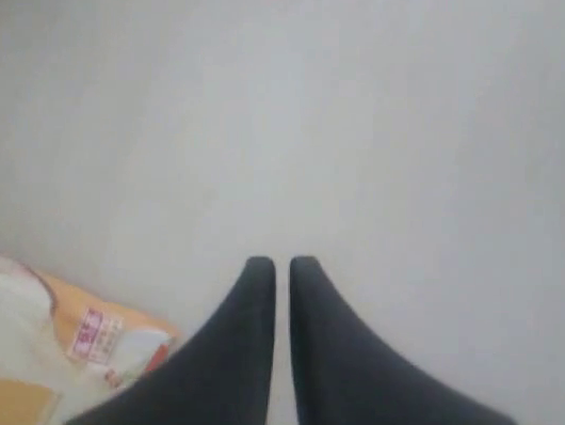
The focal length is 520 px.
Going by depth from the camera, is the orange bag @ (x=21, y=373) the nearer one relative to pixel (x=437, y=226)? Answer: Yes.
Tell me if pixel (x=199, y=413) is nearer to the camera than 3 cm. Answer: No.
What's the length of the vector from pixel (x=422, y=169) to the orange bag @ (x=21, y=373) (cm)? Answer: 23.6 cm.
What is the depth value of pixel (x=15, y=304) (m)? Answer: 0.244 m.
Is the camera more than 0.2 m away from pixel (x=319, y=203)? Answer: Yes.
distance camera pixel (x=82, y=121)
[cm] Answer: 28.9 cm.
